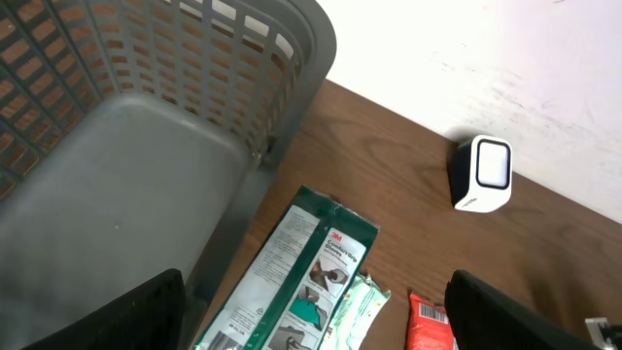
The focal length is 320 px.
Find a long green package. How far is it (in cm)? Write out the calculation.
Location: (296, 277)
Opposite edges: (251, 264), (330, 318)
Size in the image = √((330 - 251)² + (318 - 264)²) = 96 px
True size ≈ 12.8 cm
Distance = focal length × true size / size in the image = 320 × 12.8 / 96 = 42.7 cm
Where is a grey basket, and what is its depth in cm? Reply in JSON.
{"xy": [146, 116], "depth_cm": 45.1}
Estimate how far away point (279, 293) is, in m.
0.42
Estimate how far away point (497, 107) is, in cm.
55.1
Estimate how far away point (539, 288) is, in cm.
56.3
